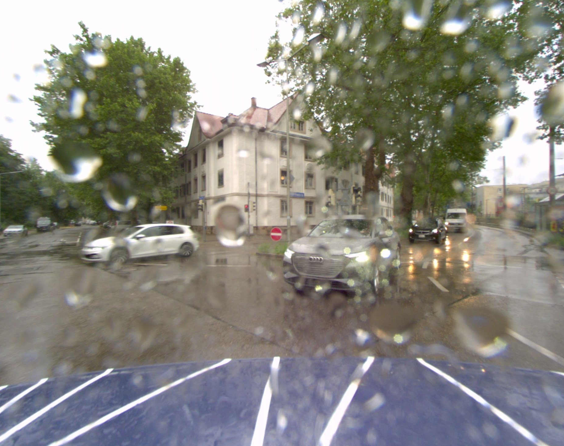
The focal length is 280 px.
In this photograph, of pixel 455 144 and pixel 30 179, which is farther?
pixel 30 179

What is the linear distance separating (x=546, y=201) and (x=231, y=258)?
2530cm

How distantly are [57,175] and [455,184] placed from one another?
9304 cm

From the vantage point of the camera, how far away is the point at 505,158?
40233mm

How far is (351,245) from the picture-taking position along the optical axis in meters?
5.88

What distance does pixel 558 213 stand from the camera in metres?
18.5

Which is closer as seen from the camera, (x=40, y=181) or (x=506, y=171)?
(x=506, y=171)

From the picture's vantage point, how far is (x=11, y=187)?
166 feet

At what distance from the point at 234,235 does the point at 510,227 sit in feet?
118

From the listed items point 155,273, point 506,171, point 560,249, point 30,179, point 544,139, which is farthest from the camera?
point 30,179

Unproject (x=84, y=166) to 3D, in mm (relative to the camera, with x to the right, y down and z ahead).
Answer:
(-24308, -6945, 33710)

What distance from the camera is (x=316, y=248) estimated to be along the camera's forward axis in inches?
232

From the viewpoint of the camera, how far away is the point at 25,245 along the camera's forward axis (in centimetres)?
2082

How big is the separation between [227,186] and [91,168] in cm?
1865

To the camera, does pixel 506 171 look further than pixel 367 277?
Yes

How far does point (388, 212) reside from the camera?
184 ft

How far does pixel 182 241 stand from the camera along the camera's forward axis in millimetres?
11633

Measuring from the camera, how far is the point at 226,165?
86.5ft

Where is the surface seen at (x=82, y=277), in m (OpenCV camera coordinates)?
(-5.98, 1.63, 8.30)

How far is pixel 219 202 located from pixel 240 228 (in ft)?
14.9

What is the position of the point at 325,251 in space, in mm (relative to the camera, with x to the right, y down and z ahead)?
(858, 564, 5576)

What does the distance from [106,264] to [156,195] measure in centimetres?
1636

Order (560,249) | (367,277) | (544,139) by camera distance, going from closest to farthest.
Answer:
(367,277) < (560,249) < (544,139)
